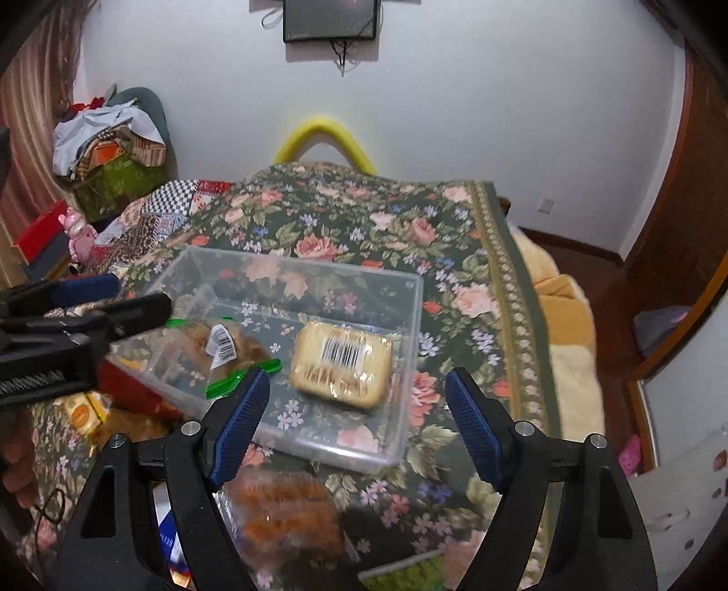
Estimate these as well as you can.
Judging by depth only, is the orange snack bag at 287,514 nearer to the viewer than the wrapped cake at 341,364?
Yes
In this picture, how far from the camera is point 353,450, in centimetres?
13.9
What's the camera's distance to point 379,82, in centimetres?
96.0
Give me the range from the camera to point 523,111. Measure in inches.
36.6
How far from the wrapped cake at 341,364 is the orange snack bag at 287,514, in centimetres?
12.2
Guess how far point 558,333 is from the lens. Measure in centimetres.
26.4
